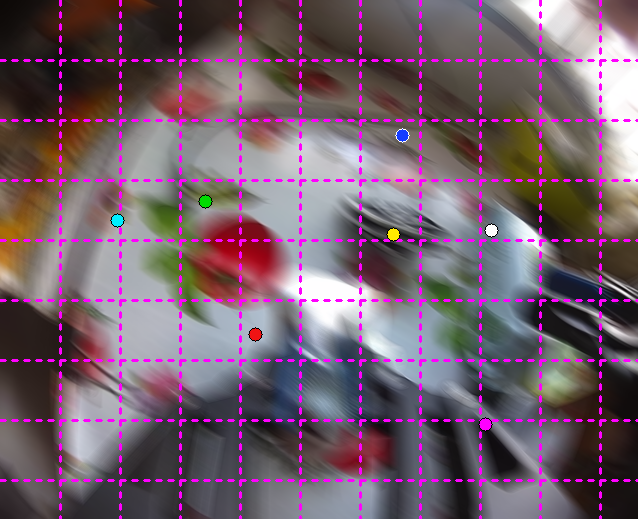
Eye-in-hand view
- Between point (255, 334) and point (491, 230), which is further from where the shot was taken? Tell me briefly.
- Point (491, 230) is further.
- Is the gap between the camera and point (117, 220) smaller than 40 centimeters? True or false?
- true
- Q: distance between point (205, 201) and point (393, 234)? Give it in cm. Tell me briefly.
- Somewhere around 14.8 centimeters.
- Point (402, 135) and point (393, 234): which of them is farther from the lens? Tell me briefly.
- It would be point (402, 135).
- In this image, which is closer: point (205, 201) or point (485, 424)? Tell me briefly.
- Point (485, 424) is closest.
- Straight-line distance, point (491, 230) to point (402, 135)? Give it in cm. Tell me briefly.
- About 15.0 centimeters apart.
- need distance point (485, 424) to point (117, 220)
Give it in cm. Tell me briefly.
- Around 25.9 centimeters.
